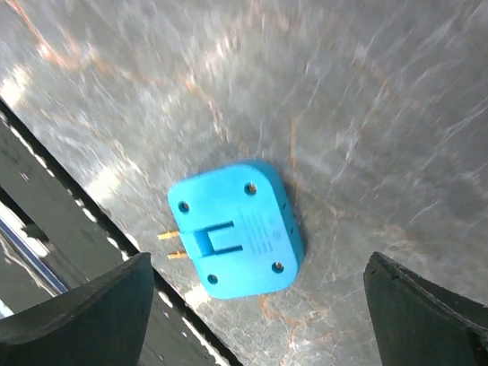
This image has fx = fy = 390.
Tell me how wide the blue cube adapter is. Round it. 0.06 meters
